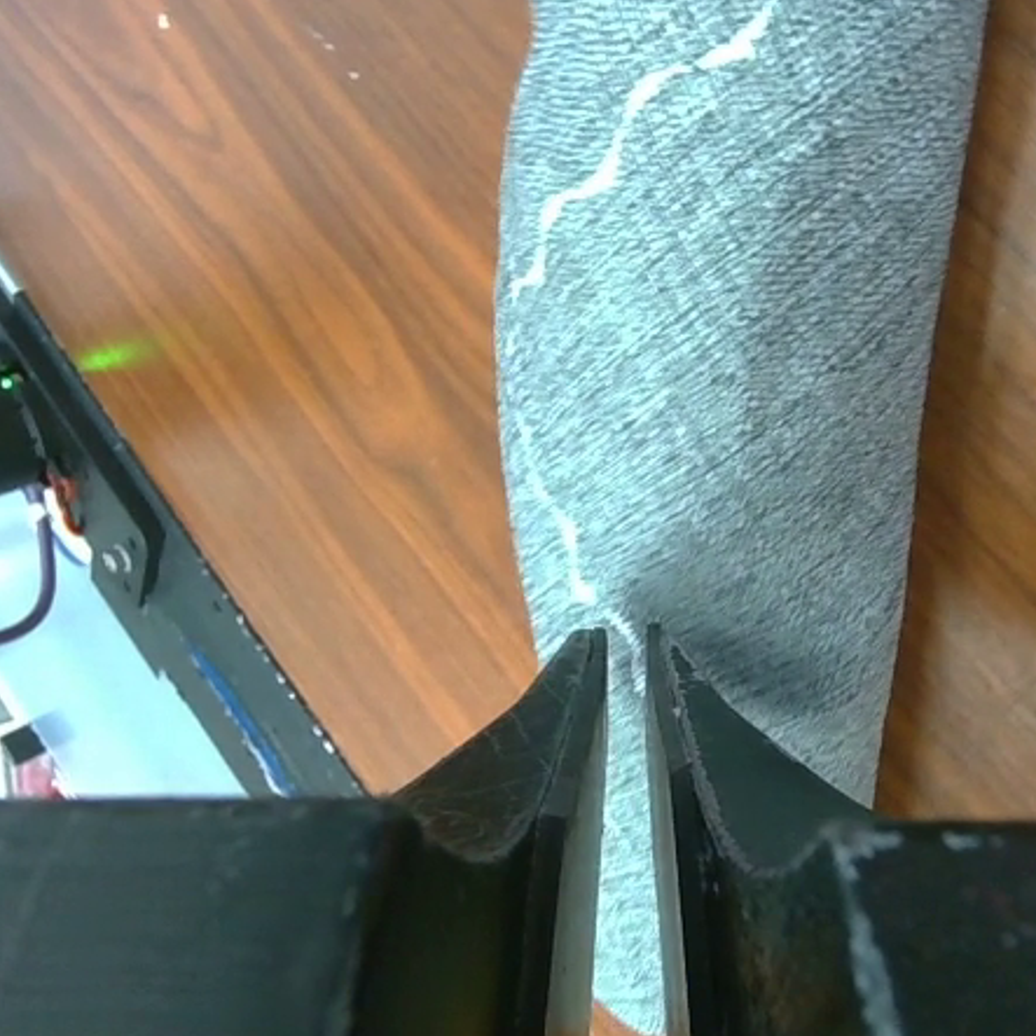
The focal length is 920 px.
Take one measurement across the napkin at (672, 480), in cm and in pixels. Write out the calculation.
Real size: about 6.4 cm
Endpoints: (503, 460), (910, 508)
Apparent size = sqrt((910 - 503)^2 + (508 - 460)^2) = 410 px
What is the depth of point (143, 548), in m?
0.394
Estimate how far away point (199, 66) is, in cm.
24.5
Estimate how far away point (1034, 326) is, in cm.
13.1
